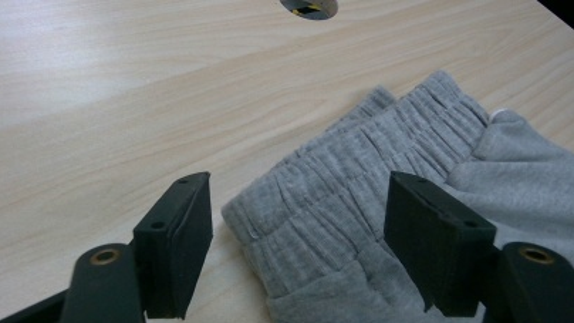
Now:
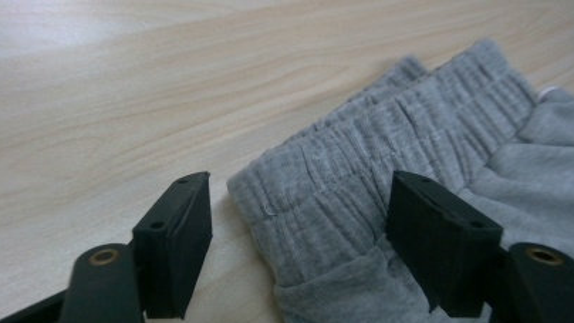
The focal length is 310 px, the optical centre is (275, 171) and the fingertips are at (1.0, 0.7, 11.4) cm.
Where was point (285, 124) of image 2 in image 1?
[271, 155]
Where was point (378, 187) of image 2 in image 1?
[357, 202]
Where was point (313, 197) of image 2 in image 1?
[288, 221]
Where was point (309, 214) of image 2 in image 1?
[285, 237]
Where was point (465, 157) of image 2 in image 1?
[423, 175]
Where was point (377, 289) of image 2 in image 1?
[348, 302]
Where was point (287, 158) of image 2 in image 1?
[264, 189]
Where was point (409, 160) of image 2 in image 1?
[379, 178]
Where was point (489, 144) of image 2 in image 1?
[446, 163]
